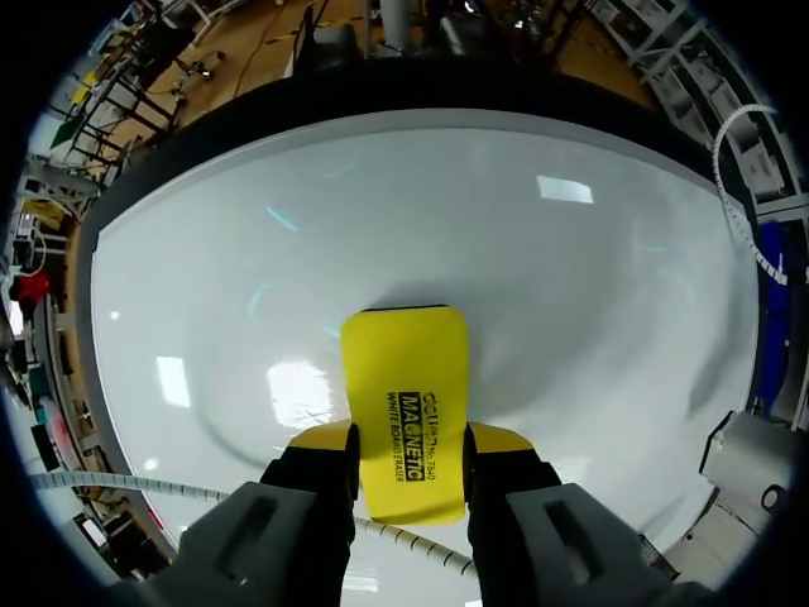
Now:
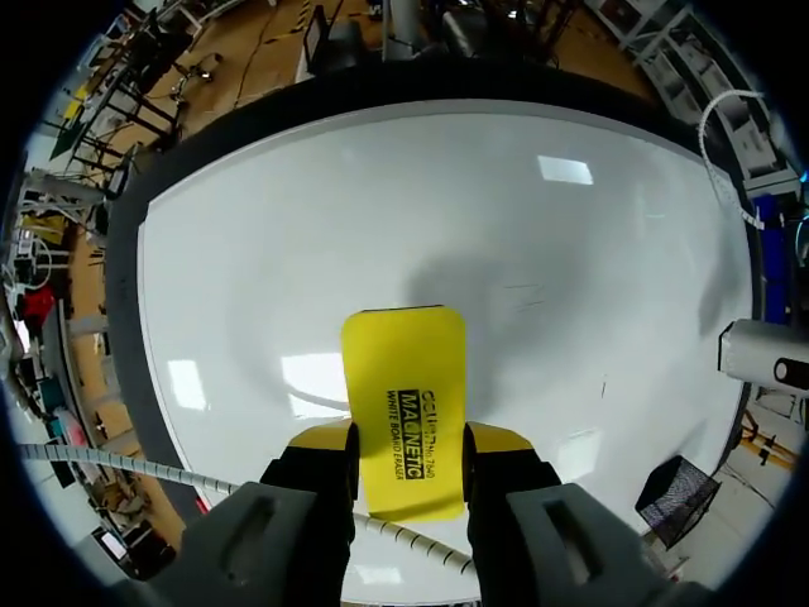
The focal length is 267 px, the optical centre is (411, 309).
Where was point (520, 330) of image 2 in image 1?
hidden
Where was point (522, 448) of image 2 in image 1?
on the gripper
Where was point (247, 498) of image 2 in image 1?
on the gripper
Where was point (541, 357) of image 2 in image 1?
hidden
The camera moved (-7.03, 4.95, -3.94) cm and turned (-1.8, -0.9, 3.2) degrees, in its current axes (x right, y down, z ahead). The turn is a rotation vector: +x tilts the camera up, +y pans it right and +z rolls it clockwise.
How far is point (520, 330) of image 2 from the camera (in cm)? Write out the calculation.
Same point in image 1: hidden, so can't triangulate
Estimated depth ≈ 17.0 cm
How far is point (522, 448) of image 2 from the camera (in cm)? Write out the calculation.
Same point in image 1: it moves with the camera, so can't triangulate
Estimated depth ≈ 7.8 cm
